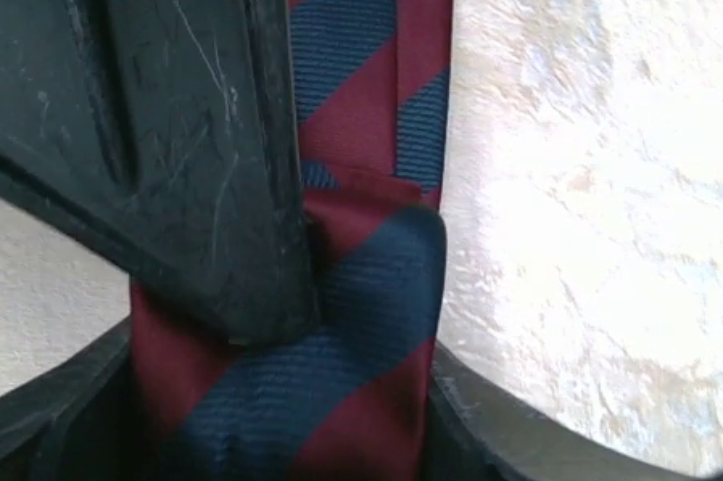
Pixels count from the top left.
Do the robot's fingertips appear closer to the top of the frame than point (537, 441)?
yes

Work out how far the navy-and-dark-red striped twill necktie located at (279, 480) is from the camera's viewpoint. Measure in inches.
4 inches

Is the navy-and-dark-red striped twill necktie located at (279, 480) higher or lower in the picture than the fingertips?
lower

